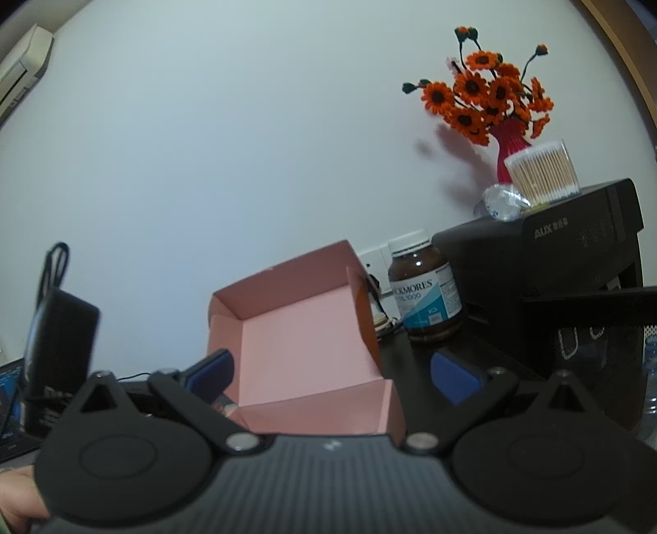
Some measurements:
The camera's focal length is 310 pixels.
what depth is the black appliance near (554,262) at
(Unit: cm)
28.1 cm.
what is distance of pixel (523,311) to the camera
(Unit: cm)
30.0 cm.
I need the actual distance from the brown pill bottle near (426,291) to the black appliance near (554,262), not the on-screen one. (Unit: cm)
18.5 cm.
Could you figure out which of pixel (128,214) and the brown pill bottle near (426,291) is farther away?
Pixel (128,214).
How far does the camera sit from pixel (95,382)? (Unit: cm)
6.8 cm.
